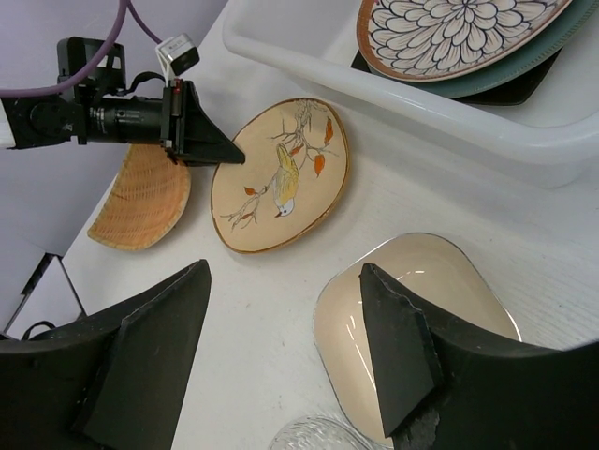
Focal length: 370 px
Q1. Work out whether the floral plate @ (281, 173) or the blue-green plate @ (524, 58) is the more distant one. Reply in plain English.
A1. In terms of distance to the camera, between the floral plate @ (281, 173) and the blue-green plate @ (524, 58) the larger belongs to the floral plate.

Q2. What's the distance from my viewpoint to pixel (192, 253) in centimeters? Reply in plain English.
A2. Along the camera's viewing axis, pixel (192, 253) is 50.0 cm out.

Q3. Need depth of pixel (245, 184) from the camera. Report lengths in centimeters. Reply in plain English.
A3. The z-distance from the camera to pixel (245, 184) is 47.3 cm.

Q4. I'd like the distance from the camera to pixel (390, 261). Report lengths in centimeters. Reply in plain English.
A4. The z-distance from the camera to pixel (390, 261) is 33.6 cm.

